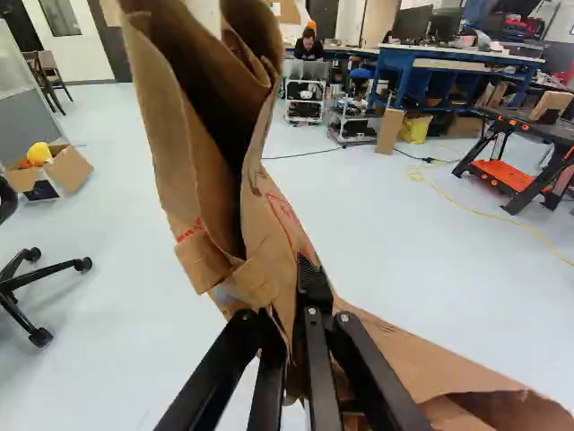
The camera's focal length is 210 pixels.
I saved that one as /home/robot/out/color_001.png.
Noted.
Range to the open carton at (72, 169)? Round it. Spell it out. Six feet.
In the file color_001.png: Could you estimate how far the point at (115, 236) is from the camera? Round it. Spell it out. Five feet.
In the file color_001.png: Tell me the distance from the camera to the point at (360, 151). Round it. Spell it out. Nine feet.
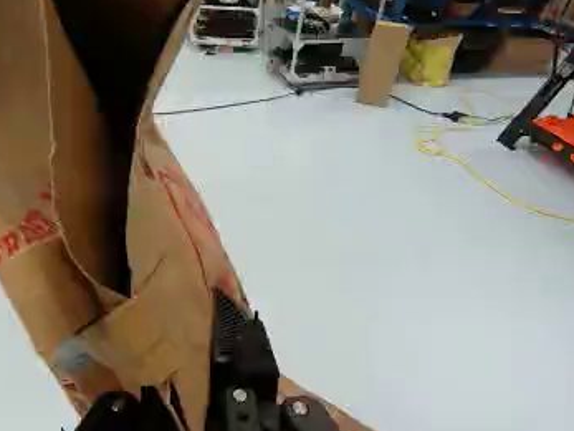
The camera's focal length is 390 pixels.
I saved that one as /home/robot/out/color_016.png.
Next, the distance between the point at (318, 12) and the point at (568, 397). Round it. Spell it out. Nine feet.
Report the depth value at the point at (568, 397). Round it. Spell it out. Four feet.
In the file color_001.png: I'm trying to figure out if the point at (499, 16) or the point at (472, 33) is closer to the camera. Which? The point at (472, 33).
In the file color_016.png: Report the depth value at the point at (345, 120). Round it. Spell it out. Nine feet.
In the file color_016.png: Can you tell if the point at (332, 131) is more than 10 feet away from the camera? No.
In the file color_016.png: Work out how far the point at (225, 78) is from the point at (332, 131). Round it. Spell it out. Three feet.
